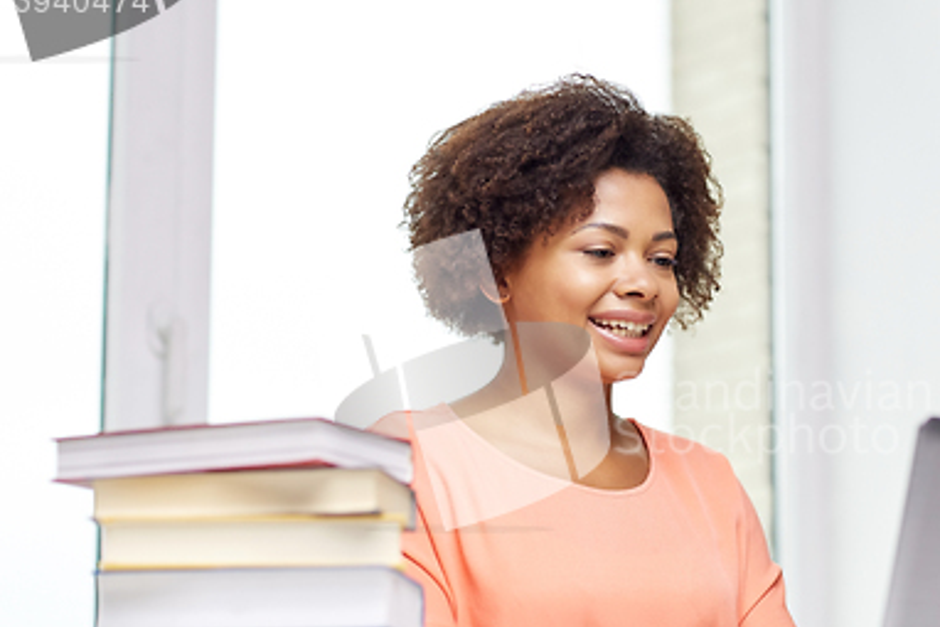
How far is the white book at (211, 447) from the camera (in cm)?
265.3
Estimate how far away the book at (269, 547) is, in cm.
263.6
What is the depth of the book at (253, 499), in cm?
265.1
